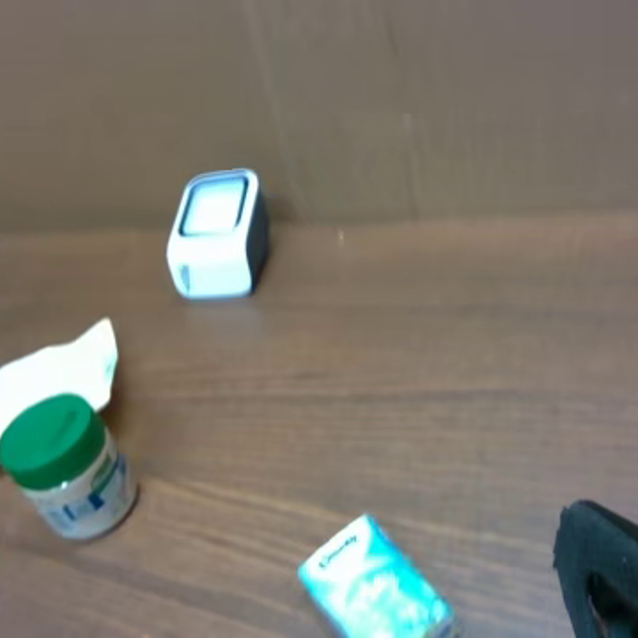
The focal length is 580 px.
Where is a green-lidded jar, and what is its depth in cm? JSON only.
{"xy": [62, 459], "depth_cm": 35.8}
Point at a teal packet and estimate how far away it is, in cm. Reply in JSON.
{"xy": [373, 594], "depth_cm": 29.4}
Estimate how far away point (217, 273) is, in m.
0.590
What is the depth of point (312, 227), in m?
0.687
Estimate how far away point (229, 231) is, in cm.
58.6
